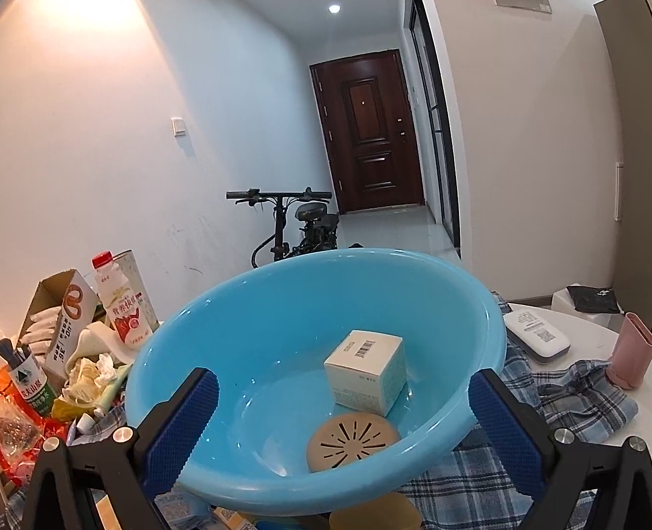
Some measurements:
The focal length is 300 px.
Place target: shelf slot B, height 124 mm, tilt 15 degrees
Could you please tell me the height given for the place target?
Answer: The height given for the place target is 124 mm.
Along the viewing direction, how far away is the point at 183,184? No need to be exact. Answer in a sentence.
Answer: The camera is 124 centimeters from the point at 183,184.
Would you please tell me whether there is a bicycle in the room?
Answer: Yes, there is a black bicycle in the background.
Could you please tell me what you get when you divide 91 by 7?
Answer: Dividing 91 by 7 gives 13.
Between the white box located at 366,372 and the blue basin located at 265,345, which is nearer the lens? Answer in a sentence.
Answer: It looks like the white box is nearer.
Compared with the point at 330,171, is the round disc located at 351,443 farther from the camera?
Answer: no
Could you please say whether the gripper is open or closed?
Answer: It is open.
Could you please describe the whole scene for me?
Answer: A blue basin holding a small white box and a round tan disc with slots sits on a cluttered surface with a plaid cloth, between the gripper's two fingers. Bottles, boxes and packets are piled on the left, and a white device and a pink object are on the right. Behind them are a bicycle, pale walls and a dark reddish-brown door.
